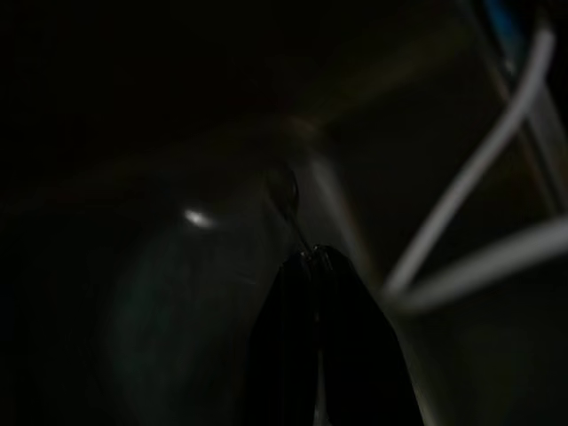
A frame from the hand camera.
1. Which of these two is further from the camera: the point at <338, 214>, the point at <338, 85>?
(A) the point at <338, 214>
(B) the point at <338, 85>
A
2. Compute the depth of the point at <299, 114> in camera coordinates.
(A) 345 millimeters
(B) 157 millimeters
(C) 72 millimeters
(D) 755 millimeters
A
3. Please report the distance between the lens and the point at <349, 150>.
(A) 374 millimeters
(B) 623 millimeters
A
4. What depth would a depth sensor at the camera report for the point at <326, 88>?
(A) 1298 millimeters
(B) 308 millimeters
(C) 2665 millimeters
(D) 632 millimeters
B
